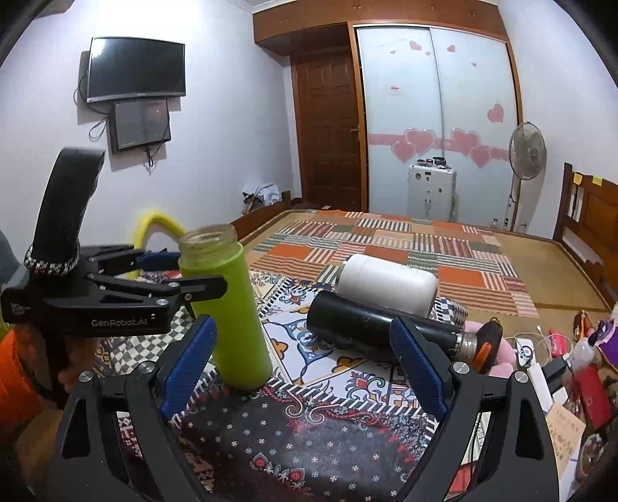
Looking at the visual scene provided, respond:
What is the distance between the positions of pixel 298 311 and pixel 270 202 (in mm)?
1806

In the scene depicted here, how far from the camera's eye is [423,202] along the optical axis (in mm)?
1617

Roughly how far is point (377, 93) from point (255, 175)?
1424mm

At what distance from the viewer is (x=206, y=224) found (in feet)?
5.700

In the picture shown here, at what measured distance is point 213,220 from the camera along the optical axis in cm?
179.5

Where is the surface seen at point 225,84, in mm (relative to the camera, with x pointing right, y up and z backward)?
(-661, 1481, -1589)

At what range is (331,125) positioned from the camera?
2511 mm

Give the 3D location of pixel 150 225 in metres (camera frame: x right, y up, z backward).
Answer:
(-0.924, 0.190, -1.237)

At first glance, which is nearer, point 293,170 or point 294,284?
point 294,284

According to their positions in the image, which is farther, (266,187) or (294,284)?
(266,187)

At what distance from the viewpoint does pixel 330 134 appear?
8.434 feet

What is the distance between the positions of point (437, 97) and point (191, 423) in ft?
7.774

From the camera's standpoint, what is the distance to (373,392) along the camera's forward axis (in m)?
0.226

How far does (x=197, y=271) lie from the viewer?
17.8cm

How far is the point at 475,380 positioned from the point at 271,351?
27.2cm

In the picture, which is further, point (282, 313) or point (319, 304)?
point (282, 313)

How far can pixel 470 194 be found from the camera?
169.8 cm

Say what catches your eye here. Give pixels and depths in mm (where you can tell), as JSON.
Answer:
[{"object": "bed", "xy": [560, 278]}, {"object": "patterned cloth", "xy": [309, 436], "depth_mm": 184}]
